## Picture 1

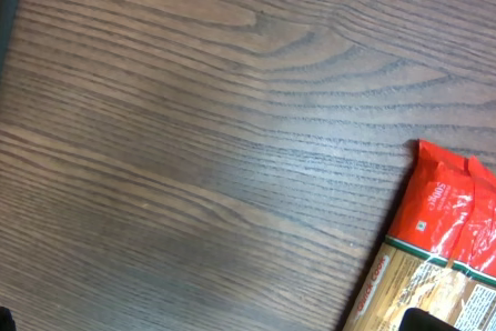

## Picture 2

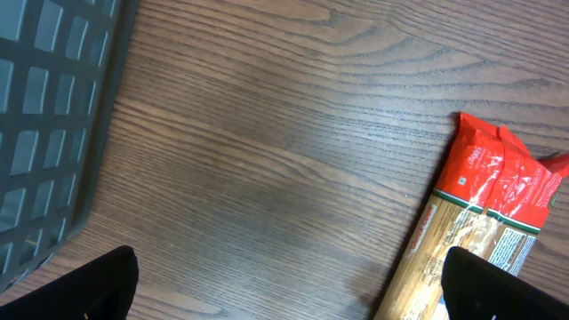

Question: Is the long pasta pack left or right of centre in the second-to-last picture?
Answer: right

